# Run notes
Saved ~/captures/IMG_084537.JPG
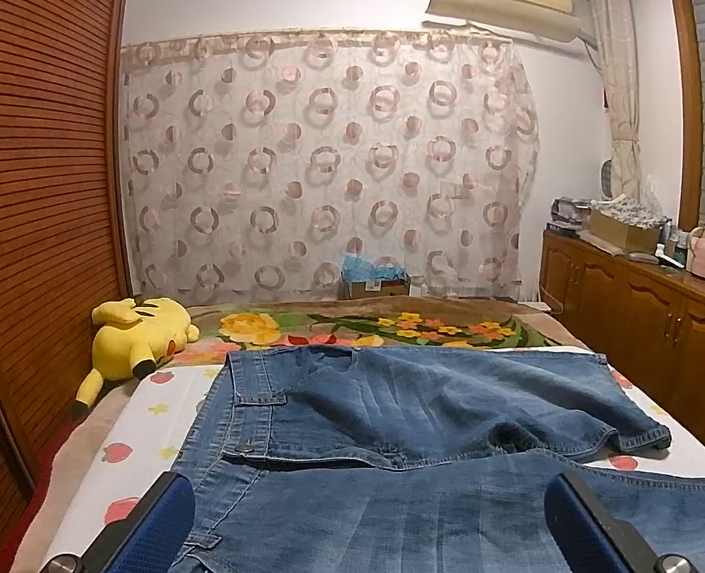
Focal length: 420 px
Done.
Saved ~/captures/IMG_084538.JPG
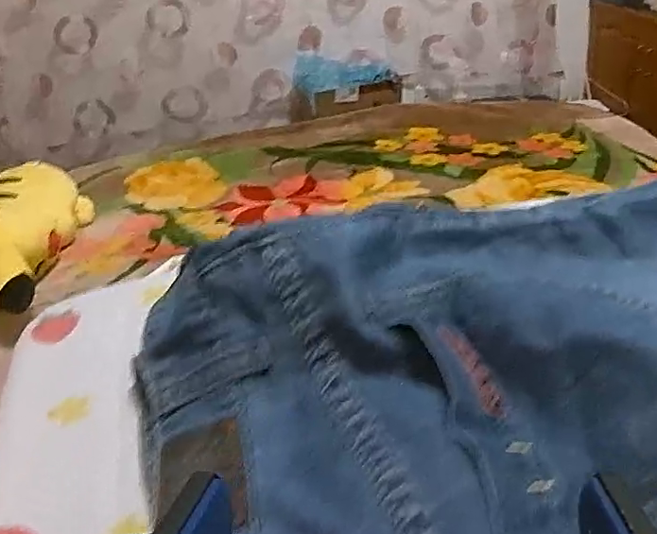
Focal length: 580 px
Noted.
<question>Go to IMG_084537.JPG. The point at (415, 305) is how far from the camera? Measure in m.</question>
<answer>About 1.54 m.</answer>
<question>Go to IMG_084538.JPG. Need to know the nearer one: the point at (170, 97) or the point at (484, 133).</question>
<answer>The point at (484, 133).</answer>
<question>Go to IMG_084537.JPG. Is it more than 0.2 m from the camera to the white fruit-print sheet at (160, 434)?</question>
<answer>Yes.</answer>
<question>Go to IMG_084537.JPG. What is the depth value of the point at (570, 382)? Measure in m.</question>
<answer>About 0.41 m.</answer>
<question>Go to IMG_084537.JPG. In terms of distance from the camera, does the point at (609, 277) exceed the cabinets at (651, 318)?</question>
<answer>Yes.</answer>
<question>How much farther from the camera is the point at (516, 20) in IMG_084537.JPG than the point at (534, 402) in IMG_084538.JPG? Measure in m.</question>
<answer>1.57 m.</answer>
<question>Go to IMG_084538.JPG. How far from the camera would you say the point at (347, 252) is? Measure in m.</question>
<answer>About 0.25 m.</answer>
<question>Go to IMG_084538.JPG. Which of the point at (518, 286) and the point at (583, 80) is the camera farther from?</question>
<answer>The point at (583, 80).</answer>
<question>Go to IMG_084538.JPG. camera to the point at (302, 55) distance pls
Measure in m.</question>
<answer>About 1.85 m.</answer>
